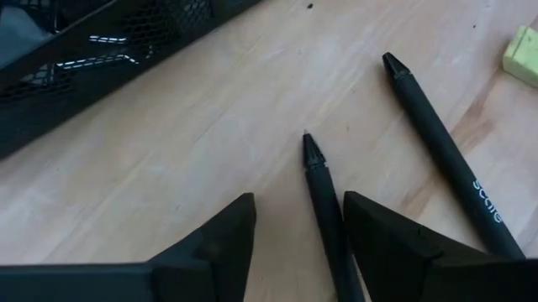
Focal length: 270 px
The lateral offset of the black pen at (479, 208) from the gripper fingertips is 69mm right.
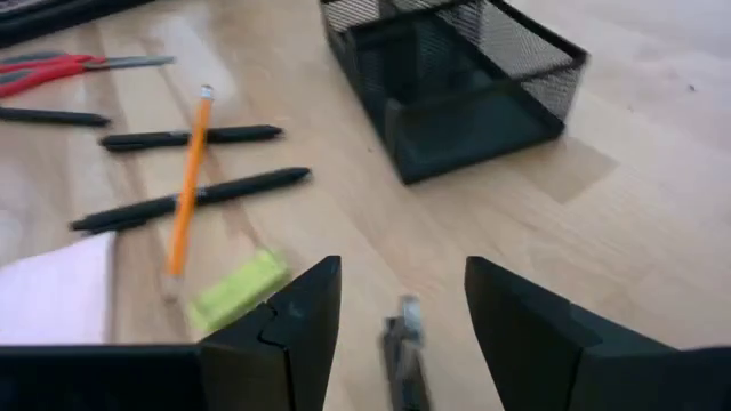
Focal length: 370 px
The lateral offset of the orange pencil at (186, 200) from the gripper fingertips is 116mm left.
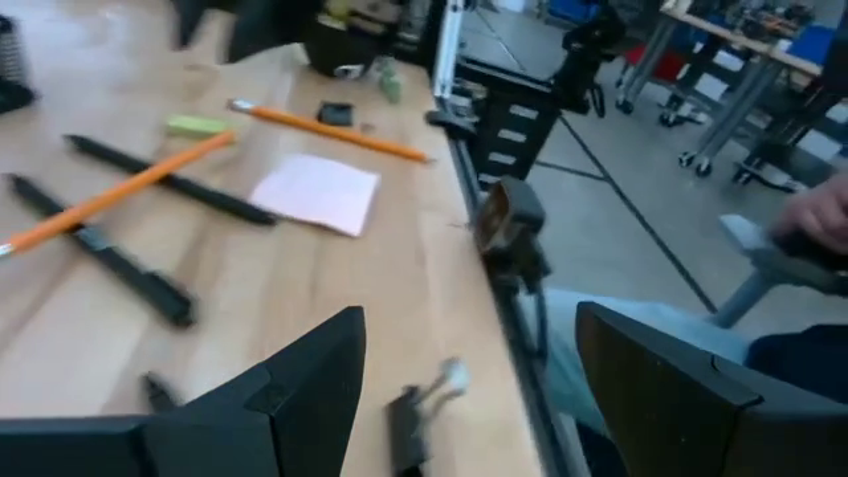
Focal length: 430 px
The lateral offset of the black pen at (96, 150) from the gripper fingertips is 218mm left.
